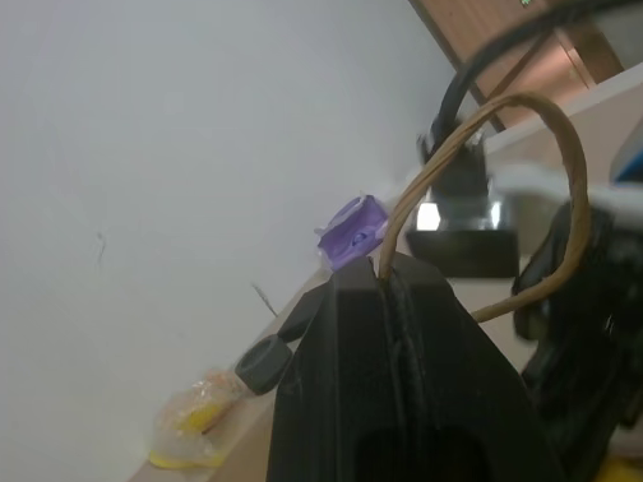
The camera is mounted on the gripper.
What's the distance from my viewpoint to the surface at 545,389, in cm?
From the viewpoint of this photo, the surface at 545,389 is 14.8 centimetres away.
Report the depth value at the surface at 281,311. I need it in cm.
From the lens, the surface at 281,311 is about 86.1 centimetres away.
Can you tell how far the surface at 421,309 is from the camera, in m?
The surface at 421,309 lies at roughly 0.071 metres from the camera.
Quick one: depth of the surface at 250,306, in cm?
The estimated depth of the surface at 250,306 from the camera is 84.4 centimetres.
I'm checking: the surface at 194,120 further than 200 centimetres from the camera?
no
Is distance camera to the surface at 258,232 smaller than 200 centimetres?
yes
